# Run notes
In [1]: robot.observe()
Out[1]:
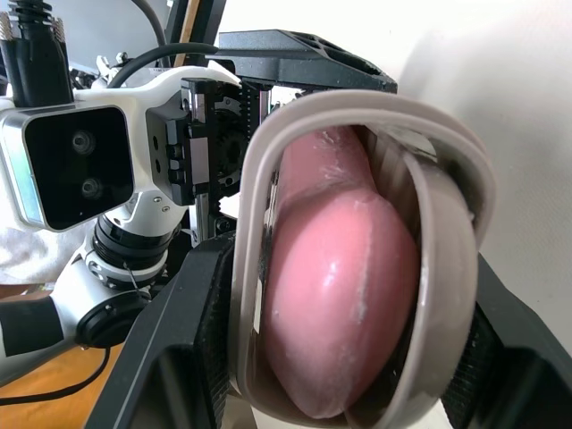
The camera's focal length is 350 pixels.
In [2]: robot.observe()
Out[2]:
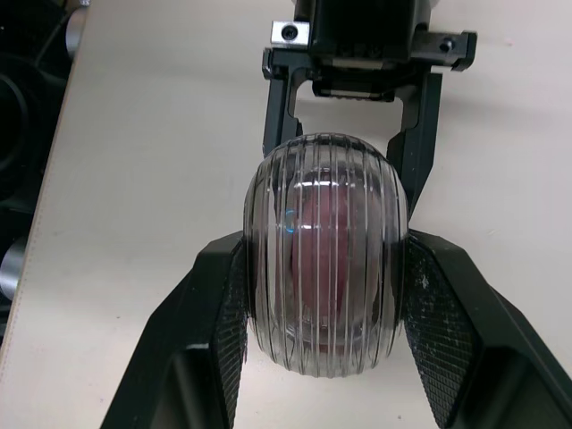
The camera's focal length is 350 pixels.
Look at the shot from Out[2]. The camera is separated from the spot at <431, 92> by 13.1 cm.
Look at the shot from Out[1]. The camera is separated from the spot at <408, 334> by 5.9 cm.
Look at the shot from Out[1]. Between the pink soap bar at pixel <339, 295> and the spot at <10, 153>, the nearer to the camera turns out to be the pink soap bar at pixel <339, 295>.
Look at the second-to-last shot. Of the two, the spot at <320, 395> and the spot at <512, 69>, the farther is the spot at <512, 69>.
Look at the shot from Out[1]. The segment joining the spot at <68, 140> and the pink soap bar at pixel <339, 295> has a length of 11.7 cm.
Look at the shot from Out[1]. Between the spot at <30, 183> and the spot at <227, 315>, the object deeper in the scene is the spot at <30, 183>.
